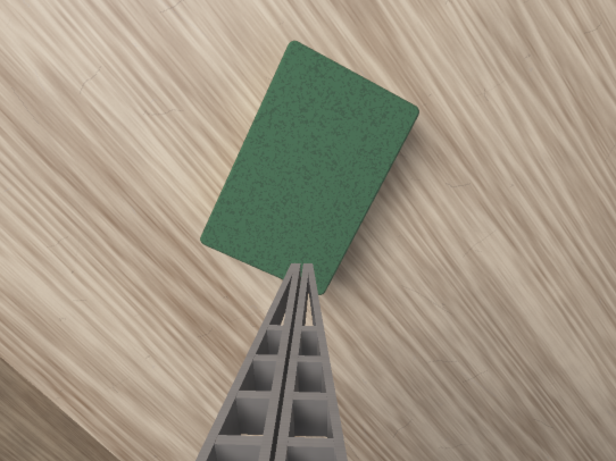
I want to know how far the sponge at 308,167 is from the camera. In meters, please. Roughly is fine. Roughly 0.19 m.
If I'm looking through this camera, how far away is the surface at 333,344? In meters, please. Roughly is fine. The depth is 0.24 m.
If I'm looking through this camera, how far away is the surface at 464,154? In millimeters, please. The surface at 464,154 sits about 215 mm away.
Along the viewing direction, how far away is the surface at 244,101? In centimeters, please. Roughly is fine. Depth: 21 cm.
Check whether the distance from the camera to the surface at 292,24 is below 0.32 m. yes
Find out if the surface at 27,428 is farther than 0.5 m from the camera yes
